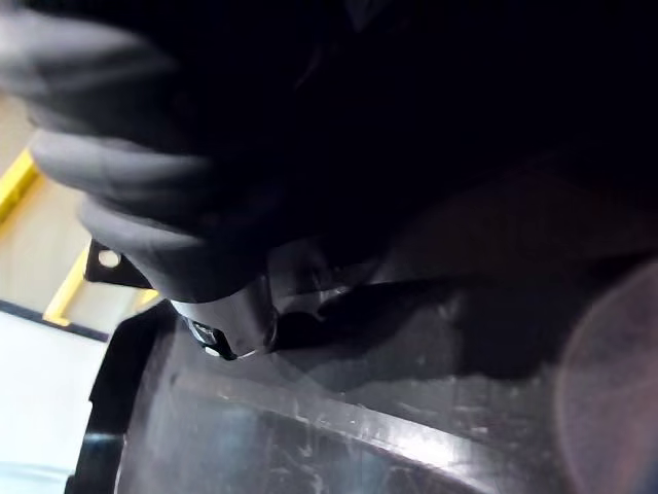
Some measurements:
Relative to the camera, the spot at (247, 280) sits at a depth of 6.3 centimeters.
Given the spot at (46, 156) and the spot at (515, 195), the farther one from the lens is the spot at (515, 195).
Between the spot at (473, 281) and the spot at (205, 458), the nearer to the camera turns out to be the spot at (473, 281).
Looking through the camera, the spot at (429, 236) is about 7.3 centimeters away.
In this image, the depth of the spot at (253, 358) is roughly 10.5 centimeters.
